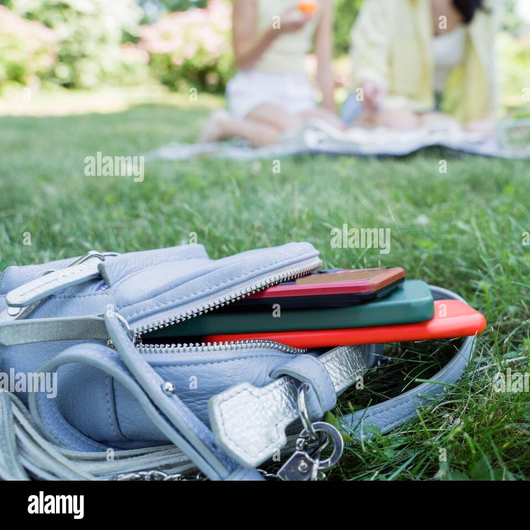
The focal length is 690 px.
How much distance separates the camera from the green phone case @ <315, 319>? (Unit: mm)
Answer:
Around 300 millimetres.
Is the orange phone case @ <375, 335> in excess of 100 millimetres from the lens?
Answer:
Yes.
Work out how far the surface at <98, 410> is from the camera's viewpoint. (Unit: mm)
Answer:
Around 276 millimetres.
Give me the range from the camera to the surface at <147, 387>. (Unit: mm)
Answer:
Around 257 millimetres.
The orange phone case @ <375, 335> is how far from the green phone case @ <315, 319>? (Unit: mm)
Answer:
Around 27 millimetres.
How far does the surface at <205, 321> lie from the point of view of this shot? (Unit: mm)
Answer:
Around 297 millimetres.
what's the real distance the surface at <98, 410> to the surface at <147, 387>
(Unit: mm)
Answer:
Around 34 millimetres.
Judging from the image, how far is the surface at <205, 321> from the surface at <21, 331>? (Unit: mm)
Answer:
Around 72 millimetres.
